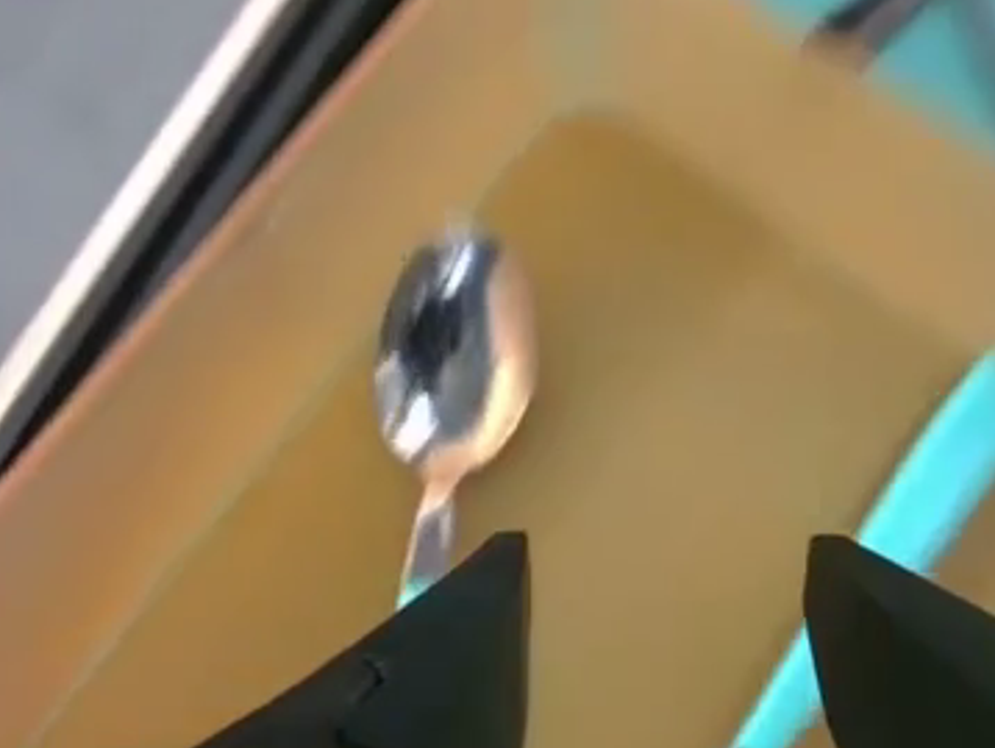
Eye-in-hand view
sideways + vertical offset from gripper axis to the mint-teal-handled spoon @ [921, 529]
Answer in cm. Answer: 6.6 centimeters to the right / 4.0 centimeters down
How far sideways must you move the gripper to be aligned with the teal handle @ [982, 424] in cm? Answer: 8.1 centimeters to the right
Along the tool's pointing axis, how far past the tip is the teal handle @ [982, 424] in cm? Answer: 10.0 centimeters
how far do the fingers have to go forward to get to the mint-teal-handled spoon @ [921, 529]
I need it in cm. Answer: 8.9 centimeters
